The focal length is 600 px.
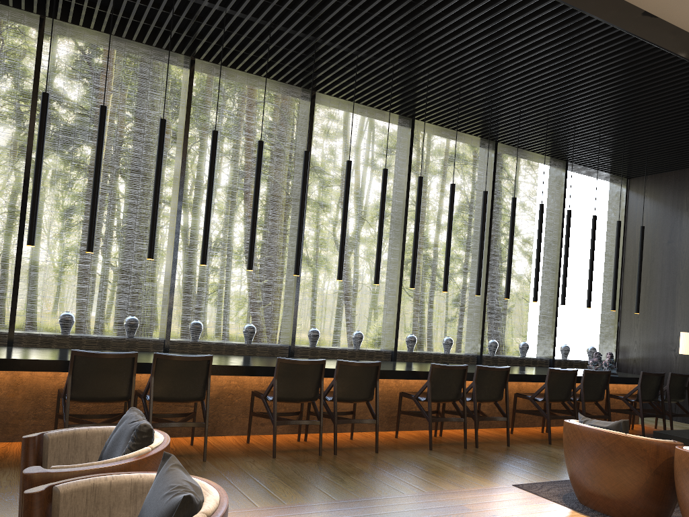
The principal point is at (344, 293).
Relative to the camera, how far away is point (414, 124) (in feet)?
27.0

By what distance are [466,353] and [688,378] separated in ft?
9.56

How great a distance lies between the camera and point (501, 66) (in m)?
6.25

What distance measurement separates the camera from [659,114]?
23.7ft

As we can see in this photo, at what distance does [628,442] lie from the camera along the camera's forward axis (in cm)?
388

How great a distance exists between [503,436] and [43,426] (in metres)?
4.68

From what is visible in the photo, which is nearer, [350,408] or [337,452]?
[337,452]

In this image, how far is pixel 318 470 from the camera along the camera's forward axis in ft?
15.3

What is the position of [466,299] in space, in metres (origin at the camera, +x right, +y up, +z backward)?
(1.77, -0.09, -8.61)

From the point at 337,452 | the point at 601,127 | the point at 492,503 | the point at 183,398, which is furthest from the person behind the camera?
the point at 601,127

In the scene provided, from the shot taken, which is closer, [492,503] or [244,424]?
[492,503]

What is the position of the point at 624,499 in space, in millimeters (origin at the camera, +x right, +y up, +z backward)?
(1849, -1358, -3940)

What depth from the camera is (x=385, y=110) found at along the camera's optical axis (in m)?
7.81

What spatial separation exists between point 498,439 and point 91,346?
4.45 meters

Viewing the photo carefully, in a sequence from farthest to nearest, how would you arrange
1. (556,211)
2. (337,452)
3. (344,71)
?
(556,211)
(344,71)
(337,452)

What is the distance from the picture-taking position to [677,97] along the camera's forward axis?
6.70m

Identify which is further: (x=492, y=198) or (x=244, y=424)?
(x=492, y=198)

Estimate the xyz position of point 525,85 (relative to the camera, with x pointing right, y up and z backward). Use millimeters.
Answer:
(2016, 2320, -6648)

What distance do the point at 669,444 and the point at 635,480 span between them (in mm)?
323

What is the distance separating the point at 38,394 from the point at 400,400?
132 inches

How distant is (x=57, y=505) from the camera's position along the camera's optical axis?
80.9 inches

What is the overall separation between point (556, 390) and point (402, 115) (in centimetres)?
402

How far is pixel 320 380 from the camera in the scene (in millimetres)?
5250
